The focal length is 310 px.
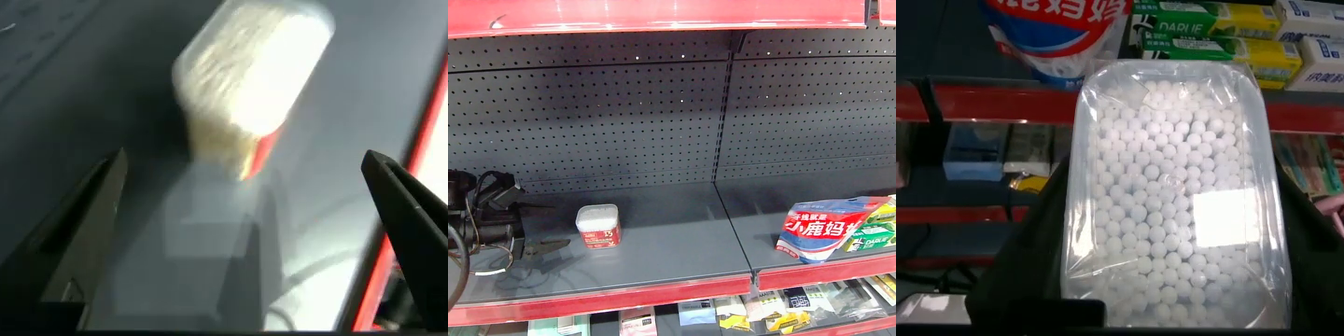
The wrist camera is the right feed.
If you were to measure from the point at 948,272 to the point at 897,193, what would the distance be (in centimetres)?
52.3

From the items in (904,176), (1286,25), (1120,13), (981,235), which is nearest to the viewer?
(1120,13)

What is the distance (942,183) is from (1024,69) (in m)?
0.499

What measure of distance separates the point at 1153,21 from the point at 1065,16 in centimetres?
12.3

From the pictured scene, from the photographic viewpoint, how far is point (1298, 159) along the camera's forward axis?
0.822 m

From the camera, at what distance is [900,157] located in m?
0.687

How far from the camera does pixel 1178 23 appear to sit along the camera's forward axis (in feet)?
1.165

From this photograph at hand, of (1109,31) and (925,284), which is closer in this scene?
(1109,31)

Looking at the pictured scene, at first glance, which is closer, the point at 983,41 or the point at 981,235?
the point at 983,41

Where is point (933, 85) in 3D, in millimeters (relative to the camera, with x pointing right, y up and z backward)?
(-194, 86, -331)

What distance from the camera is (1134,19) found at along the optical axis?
342mm

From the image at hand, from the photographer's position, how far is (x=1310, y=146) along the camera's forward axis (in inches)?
33.52

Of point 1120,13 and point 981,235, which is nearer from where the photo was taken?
point 1120,13

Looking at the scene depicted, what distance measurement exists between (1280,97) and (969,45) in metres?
0.377

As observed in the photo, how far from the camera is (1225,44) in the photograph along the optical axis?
0.338 m

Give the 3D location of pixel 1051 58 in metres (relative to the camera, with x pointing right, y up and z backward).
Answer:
(-0.067, 0.107, -0.303)

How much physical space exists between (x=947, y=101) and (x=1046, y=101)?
0.103 metres

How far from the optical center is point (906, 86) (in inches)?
12.98

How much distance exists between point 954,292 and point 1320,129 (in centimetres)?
120.3

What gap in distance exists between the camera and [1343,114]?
1.301 ft

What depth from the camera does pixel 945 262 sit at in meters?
1.076

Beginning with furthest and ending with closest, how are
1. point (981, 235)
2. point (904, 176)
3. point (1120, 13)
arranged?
point (981, 235) > point (904, 176) > point (1120, 13)

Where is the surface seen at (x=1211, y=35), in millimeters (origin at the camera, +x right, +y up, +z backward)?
(111, 162, -371)
